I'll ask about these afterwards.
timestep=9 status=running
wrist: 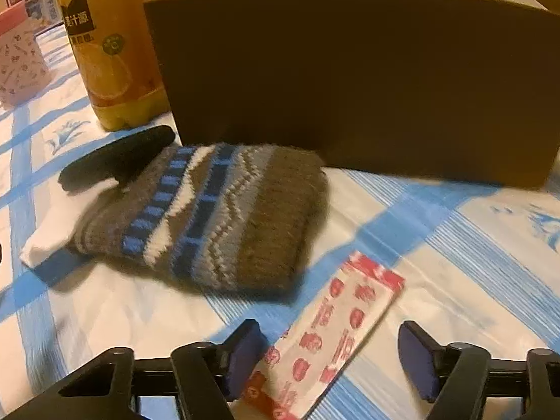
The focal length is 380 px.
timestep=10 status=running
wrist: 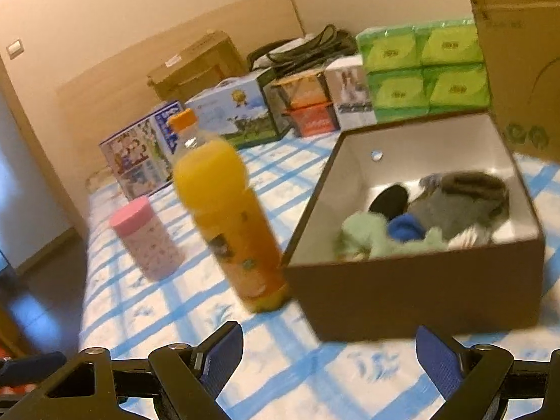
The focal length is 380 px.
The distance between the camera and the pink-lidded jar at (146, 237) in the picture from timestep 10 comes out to 23.6 inches.
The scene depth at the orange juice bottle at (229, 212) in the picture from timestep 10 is 16.4 inches.
